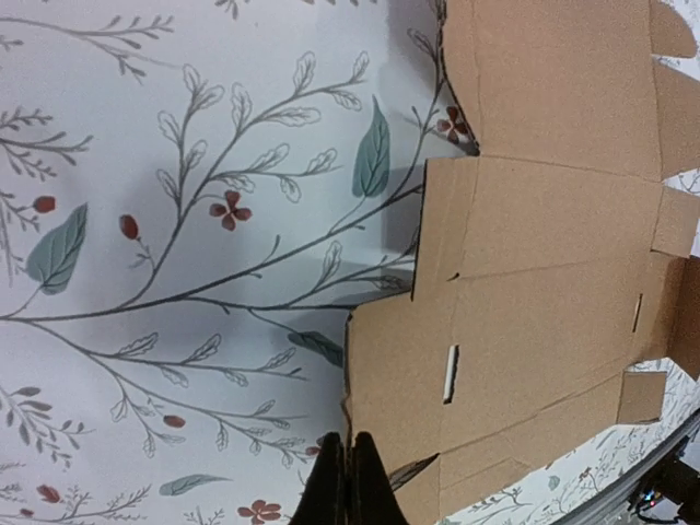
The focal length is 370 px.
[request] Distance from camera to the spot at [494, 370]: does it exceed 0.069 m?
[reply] Yes.
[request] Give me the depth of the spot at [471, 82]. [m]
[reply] 0.127 m.
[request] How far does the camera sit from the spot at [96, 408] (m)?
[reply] 0.107 m.
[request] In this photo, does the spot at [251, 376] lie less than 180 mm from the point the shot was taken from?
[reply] Yes.
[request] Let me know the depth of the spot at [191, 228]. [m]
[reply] 0.109 m.
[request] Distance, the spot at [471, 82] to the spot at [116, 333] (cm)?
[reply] 15.6 cm.
